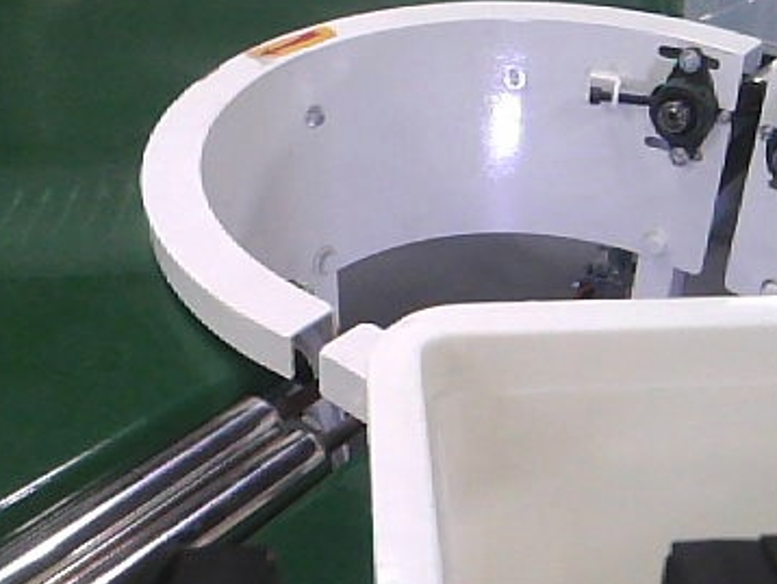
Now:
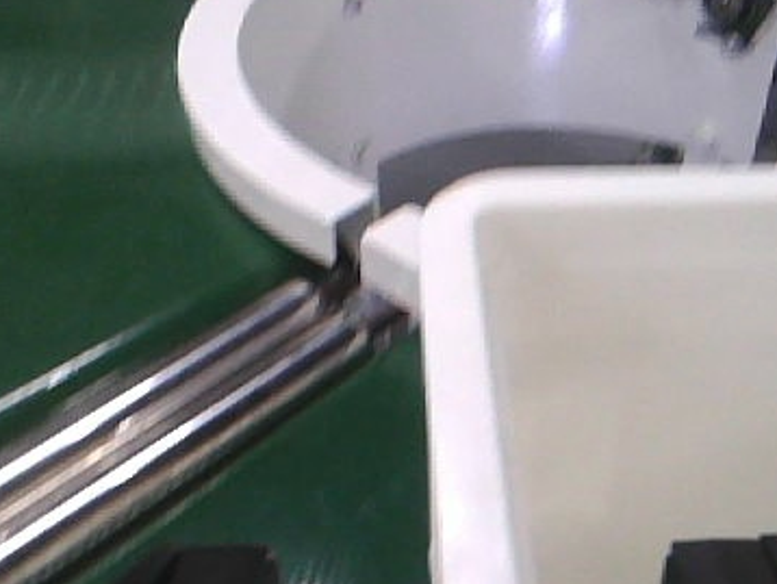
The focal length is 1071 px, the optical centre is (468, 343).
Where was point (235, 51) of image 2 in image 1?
[198, 166]
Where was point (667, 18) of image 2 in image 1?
[617, 130]
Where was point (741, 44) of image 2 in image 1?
[688, 155]
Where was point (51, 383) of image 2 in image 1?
[6, 506]
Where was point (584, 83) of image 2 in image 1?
[540, 191]
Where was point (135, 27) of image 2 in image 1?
[99, 144]
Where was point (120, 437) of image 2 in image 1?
[76, 560]
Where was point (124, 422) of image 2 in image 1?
[82, 545]
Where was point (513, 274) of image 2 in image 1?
[460, 403]
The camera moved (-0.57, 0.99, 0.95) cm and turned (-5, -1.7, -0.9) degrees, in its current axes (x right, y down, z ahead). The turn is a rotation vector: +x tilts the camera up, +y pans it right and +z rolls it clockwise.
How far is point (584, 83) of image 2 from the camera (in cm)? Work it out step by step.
Same point in image 1: (540, 191)
Lens distortion: small
Corrected for the turn = (540, 191) rotated by (5, 1.7, 0.9) degrees = (577, 95)
Shift in y = 95 - 83 = 12 px
Pixels from centre = 95 - 343 = -248 px
Depth = (focal length · move down - pixels from centre · move ahead) / shift = (1071 · 0.99 - (-248) · 0.95) / 12 = (1060.29 - (-235.6)) / 12 = 1295.89 / 12 = 108.0 cm
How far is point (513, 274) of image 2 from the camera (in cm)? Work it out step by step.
Same point in image 1: (460, 403)
Lens distortion: small
Corrected for the turn = (460, 403) rotated by (5, 1.7, 0.9) degrees = (492, 310)
Shift in y = 310 - 274 = 36 px
Pixels from centre = 310 - 343 = -33 px
Depth = (focal length · move down - pixels from centre · move ahead) / shift = (1071 · 0.99 - (-33) · 0.95) / 36 = (1060.29 - (-31.35)) / 36 = 1091.64 / 36 = 30.3 cm
